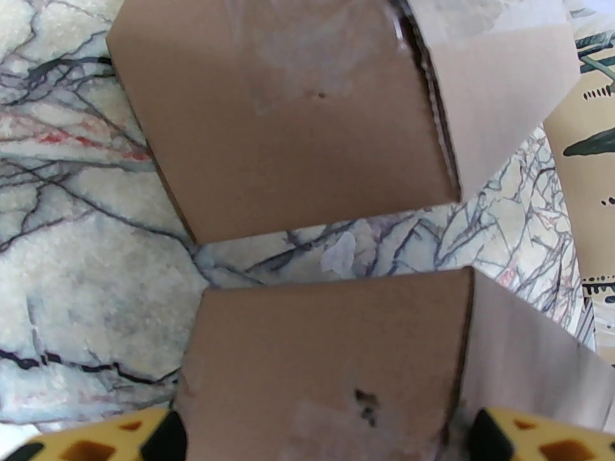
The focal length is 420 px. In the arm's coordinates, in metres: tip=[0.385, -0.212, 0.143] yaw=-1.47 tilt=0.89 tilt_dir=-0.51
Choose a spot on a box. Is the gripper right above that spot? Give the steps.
Box: at (310, 70)
Going straight down, the gripper lands at: (154, 359)
Offset right in the picture: about 0.002 m
Offset up in the picture: about 0.092 m
Picture right, in the arm's axes = (cos(yaw), sin(yaw)) = (cos(-1.47), sin(-1.47)) = (0.101, -0.995)
Picture up, in the arm's axes = (-sin(yaw), cos(yaw)) = (0.995, 0.101)
Move = offset right * picture right + offset up * picture up = 0.002 * (0.101, -0.995) + 0.092 * (0.995, 0.101) = (0.092, 0.007) m
New position = tip + move = (0.385, -0.212) + (0.092, 0.007) = (0.477, -0.205) m
Length of the move = sqrt(0.092^2 + 0.007^2) = 0.092 m
Lined up (within 0.02 m)? 0.092 >= 0.02, so no
